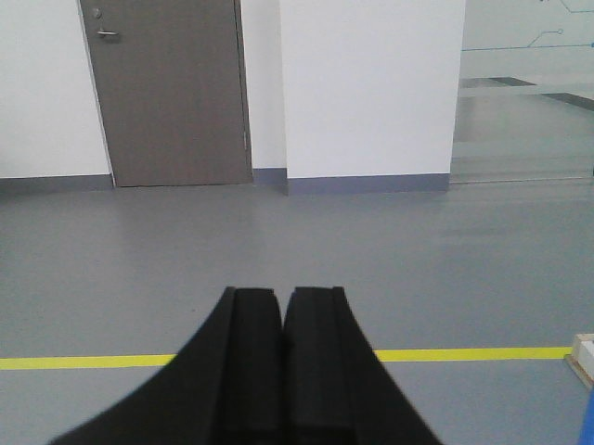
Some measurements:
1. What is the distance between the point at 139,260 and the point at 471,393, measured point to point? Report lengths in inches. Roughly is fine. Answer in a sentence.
Measured point to point, the point at 139,260 and the point at 471,393 are 57 inches apart.
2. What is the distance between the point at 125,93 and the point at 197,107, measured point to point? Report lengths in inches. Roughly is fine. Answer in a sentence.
Measured point to point, the point at 125,93 and the point at 197,107 are 17 inches apart.
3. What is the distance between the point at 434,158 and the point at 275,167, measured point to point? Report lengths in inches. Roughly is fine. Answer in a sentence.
Measured point to point, the point at 434,158 and the point at 275,167 are 38 inches apart.
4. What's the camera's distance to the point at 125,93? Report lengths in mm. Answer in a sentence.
In this image, the depth of the point at 125,93 is roughly 2792 millimetres.
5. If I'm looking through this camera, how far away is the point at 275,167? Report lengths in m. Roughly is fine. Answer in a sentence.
The camera is separated from the point at 275,167 by 2.93 metres.
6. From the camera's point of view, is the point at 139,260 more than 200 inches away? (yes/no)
No
